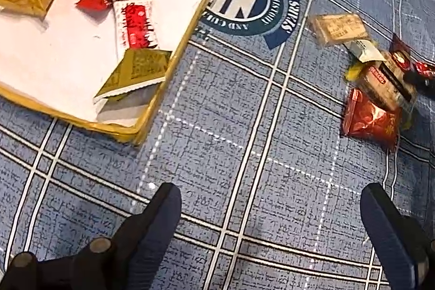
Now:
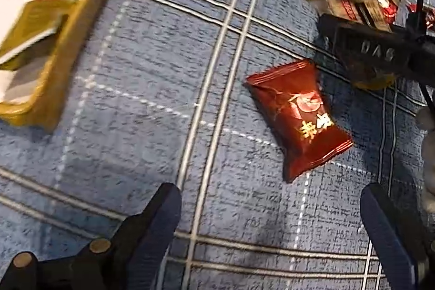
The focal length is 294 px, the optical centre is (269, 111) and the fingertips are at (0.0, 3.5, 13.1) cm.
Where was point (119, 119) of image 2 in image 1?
[192, 145]
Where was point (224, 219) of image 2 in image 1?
[264, 224]
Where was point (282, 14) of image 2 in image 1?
[312, 73]
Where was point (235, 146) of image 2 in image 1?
[275, 172]
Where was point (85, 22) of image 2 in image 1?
[171, 70]
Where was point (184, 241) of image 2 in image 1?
[233, 238]
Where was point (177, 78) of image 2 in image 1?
[235, 119]
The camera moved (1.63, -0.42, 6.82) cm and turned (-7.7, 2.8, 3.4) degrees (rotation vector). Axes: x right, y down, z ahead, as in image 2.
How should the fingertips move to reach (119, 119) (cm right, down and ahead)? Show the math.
In image 1: (192, 145)
Lens distortion: too large to triangulate
Depth by eye ~ 15.5 cm
Right of the camera ~ -8.7 cm
Down from the camera ~ 0.4 cm
Offset = (right, down, depth) - fingertips = (-8.7, 0.4, 15.5) - (0.0, 3.5, 13.1) = (-8.7, -3.1, 2.4) cm
Is that point where the fingertips would close? no
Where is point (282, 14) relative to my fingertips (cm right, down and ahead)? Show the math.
In image 1: (312, 73)
Lens distortion: too large to triangulate
Depth by eye ~ 22.5 cm
Right of the camera ~ 1.0 cm
Down from the camera ~ -7.8 cm
Offset = (right, down, depth) - fingertips = (1.0, -7.8, 22.5) - (0.0, 3.5, 13.1) = (1.0, -11.3, 9.4) cm
Is that point where the fingertips would close? no
